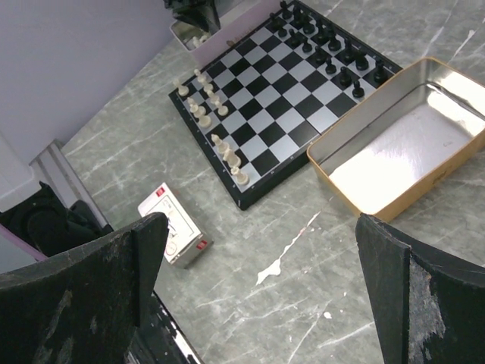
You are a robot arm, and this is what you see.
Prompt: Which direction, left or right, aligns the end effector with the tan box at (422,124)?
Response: Right

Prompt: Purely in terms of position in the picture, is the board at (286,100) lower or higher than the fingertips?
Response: Higher

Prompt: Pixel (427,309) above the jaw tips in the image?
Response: No

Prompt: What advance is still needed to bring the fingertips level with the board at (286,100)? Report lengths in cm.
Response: 31.2 centimeters

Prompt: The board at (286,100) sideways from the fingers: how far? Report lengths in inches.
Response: 0.9 inches to the right

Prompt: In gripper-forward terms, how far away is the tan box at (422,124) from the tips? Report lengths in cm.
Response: 22.9 centimeters

